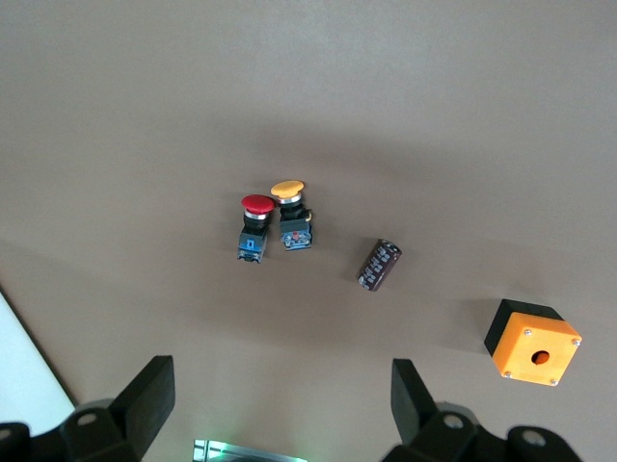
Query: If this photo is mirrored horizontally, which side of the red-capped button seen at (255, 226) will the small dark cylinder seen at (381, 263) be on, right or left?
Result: left
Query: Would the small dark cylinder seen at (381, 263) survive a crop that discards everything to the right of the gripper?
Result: no
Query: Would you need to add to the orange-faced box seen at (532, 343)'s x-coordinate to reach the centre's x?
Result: no
